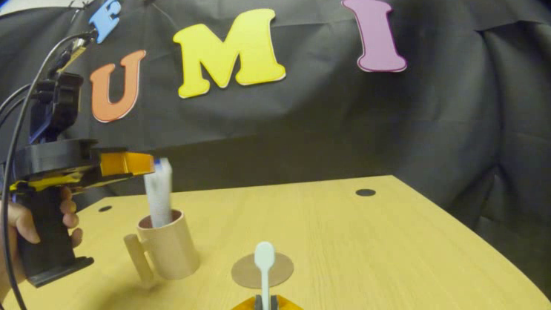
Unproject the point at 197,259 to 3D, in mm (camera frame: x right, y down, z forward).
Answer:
(-115, 169, 304)

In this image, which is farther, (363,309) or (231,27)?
(231,27)

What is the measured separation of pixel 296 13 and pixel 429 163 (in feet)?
2.209

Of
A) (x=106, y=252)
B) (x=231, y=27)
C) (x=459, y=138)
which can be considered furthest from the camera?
(x=231, y=27)

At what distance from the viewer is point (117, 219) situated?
22.10 inches

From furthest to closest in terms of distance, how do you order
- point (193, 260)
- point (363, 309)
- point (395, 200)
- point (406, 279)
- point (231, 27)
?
point (231, 27) → point (395, 200) → point (193, 260) → point (406, 279) → point (363, 309)

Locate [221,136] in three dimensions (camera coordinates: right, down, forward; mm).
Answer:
(-168, -70, 735)

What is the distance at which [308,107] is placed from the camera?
0.680 metres

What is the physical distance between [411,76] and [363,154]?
12.57 inches

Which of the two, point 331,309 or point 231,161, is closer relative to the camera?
point 331,309

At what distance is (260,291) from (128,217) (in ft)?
1.705

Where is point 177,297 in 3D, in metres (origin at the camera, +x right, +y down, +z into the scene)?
(-0.123, 0.195, 0.227)

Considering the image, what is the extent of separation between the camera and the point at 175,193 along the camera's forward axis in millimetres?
765

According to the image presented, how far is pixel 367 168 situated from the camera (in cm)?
68.9

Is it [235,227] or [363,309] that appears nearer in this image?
[363,309]

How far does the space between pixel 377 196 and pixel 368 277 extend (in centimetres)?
32.0

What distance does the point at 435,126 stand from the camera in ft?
1.953

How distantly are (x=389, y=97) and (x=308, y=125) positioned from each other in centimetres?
26.3

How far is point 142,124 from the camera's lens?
787 millimetres

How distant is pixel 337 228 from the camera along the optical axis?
38.6 cm

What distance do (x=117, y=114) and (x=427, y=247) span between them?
1.087 metres

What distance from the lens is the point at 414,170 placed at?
64.0 cm

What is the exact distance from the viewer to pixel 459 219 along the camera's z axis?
601 mm
